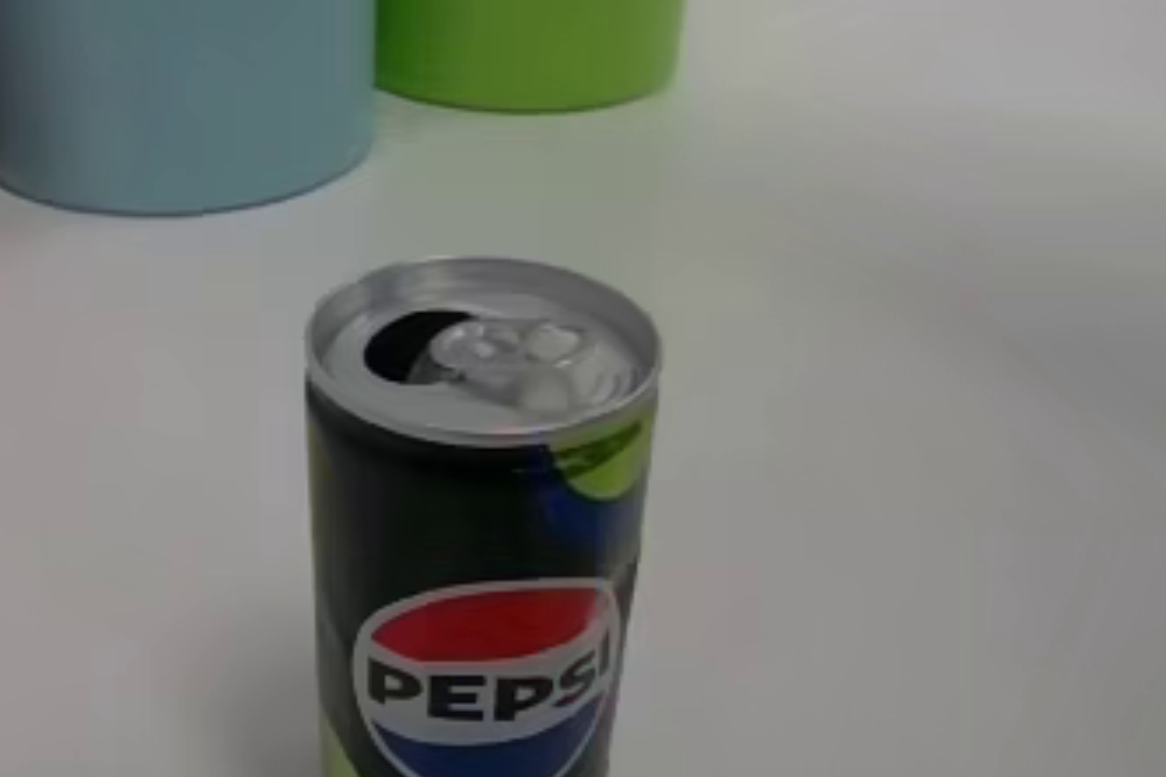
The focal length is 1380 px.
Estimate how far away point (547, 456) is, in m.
0.187
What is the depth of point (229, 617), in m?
0.308
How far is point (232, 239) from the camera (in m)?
0.455
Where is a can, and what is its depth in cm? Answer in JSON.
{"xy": [474, 477], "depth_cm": 18.7}
